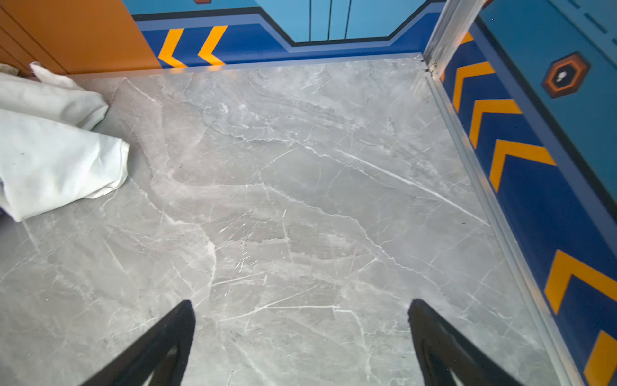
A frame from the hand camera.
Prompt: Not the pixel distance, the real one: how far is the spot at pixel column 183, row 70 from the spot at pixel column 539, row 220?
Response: It comes to 65.3 cm.

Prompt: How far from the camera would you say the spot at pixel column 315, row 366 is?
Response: Its depth is about 23.2 cm.

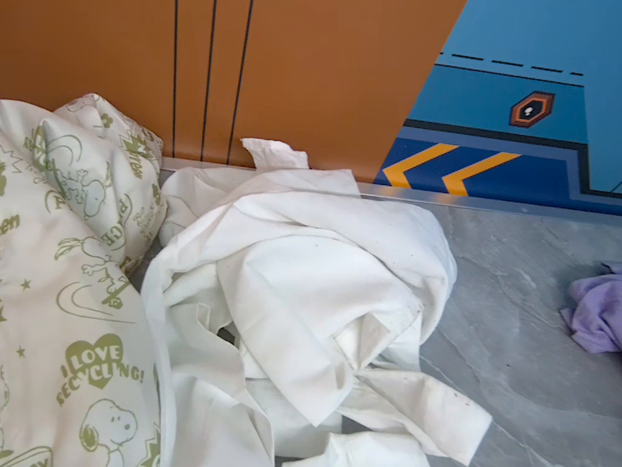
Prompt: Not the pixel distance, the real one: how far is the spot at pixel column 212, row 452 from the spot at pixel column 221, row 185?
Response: It comes to 29.7 cm.

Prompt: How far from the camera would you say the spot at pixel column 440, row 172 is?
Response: Its depth is about 62.4 cm.

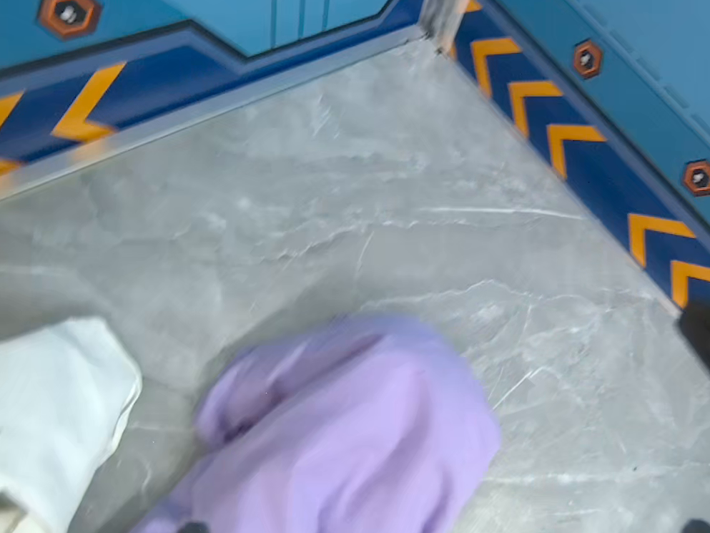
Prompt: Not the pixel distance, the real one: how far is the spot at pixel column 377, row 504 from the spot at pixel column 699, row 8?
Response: It comes to 54.7 cm.

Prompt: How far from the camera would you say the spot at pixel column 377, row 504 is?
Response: Its depth is about 34.1 cm.

